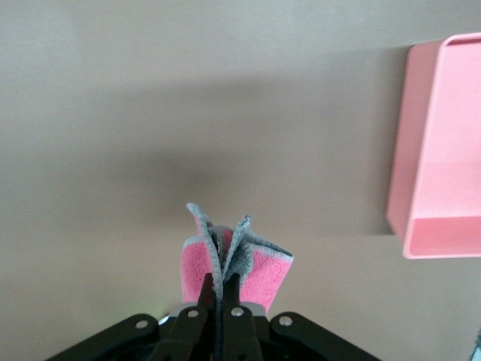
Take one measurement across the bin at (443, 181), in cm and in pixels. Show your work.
Actual size ≈ 31.9 cm
Opposite edges: (433, 42), (433, 258)
Size in pixels = 258 - 42 = 216 px
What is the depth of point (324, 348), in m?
0.093
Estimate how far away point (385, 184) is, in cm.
51.8
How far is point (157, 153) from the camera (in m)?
0.522
